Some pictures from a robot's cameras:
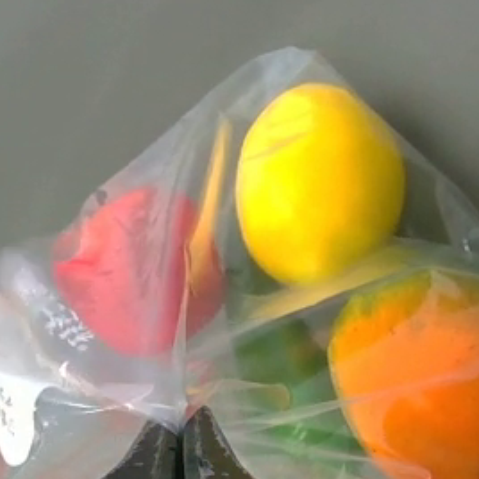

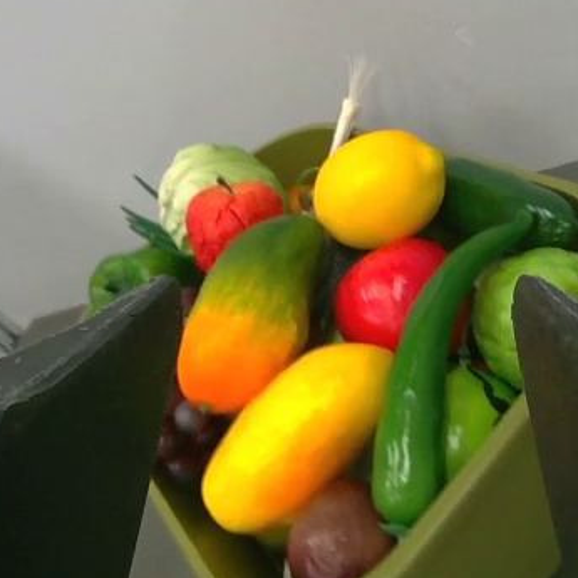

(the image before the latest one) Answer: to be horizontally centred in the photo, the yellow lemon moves left.
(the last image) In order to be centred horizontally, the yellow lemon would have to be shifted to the left.
